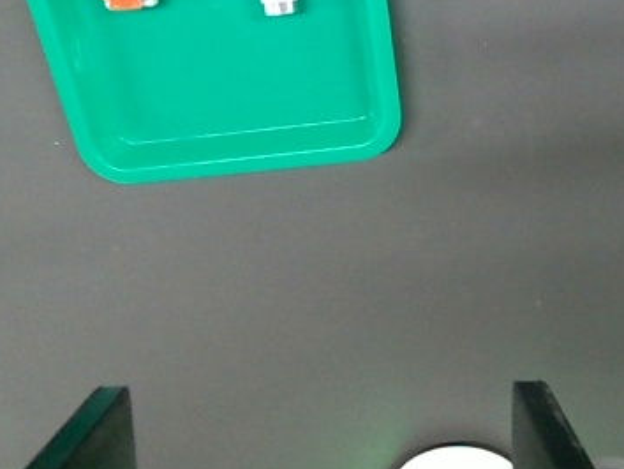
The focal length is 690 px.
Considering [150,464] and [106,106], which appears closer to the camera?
[106,106]

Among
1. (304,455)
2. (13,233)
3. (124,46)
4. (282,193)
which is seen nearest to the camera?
(124,46)

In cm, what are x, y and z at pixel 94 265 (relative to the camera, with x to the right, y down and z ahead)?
(-20.0, 2.7, 65.6)

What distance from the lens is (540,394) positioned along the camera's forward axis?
0.463ft

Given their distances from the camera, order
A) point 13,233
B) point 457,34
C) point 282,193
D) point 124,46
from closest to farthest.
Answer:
point 457,34
point 124,46
point 282,193
point 13,233

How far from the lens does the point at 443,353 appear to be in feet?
2.15

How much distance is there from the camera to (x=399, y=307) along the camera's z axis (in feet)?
2.08

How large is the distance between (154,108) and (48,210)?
0.15 metres

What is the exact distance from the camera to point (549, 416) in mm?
131

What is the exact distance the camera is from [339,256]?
0.62 meters

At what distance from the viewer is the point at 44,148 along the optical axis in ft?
1.97

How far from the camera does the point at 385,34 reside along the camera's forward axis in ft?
1.58

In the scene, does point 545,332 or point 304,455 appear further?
point 304,455

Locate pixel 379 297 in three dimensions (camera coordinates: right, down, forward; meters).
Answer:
(0.063, 0.056, 0.632)

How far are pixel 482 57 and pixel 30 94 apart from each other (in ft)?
1.21

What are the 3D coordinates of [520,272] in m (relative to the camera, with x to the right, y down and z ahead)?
(0.186, 0.033, 0.599)

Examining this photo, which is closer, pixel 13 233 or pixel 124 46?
pixel 124 46

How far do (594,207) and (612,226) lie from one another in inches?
1.00

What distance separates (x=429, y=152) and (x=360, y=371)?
24.0cm

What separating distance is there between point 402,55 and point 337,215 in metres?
0.15

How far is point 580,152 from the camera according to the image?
53.5cm

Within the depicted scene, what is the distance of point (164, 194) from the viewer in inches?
23.93

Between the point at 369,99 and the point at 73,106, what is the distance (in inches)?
9.16
